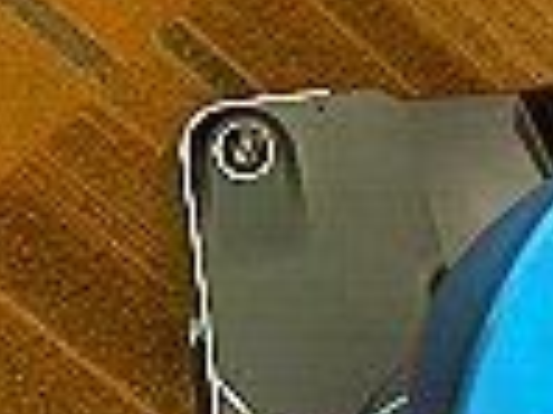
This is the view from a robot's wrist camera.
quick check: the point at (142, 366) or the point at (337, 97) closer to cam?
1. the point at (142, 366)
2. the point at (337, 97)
2
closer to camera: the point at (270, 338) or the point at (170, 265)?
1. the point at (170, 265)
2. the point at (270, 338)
2
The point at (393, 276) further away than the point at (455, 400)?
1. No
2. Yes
2
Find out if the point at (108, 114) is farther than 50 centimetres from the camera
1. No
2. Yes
2
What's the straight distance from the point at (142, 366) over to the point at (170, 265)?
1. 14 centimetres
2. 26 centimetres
1
